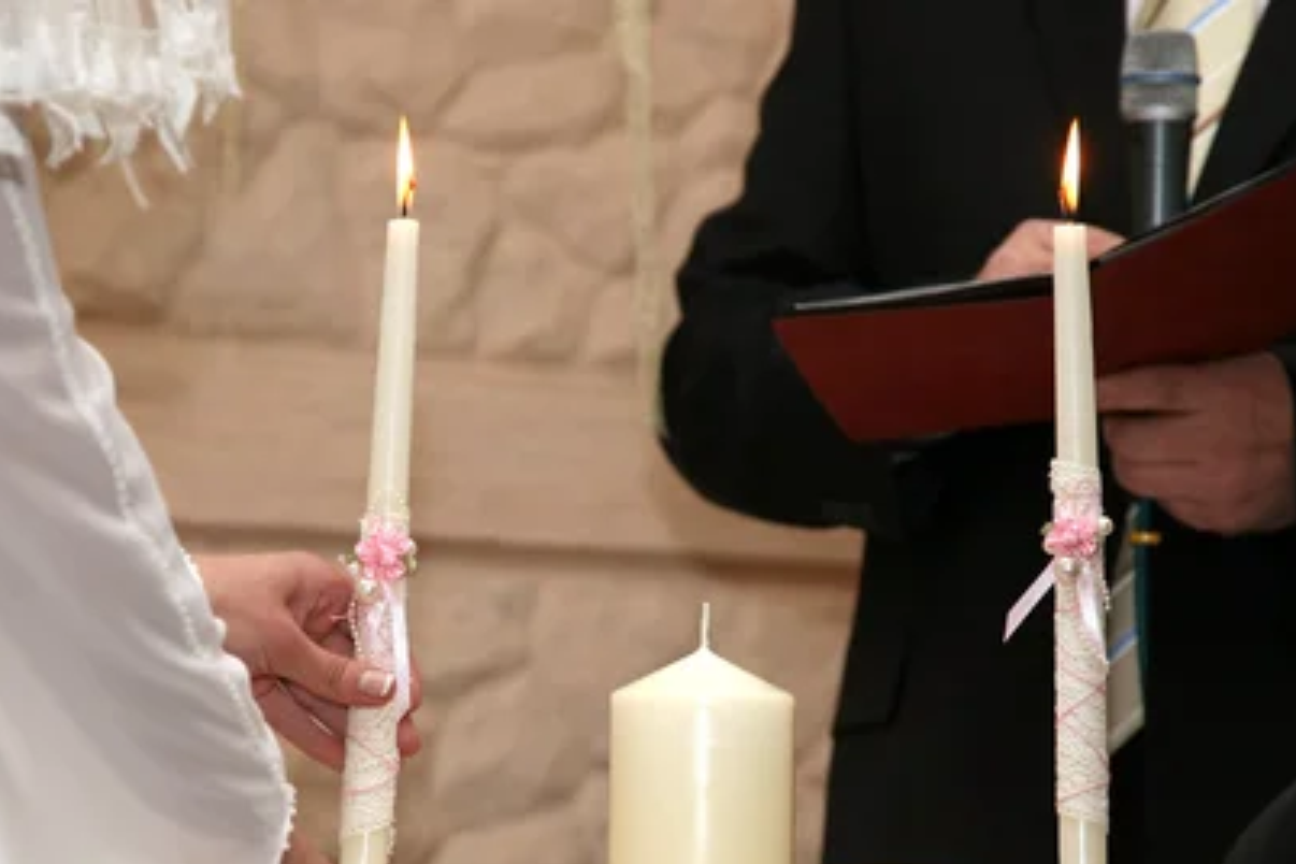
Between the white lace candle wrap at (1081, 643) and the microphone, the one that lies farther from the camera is the microphone.
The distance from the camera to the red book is 1.7 m.
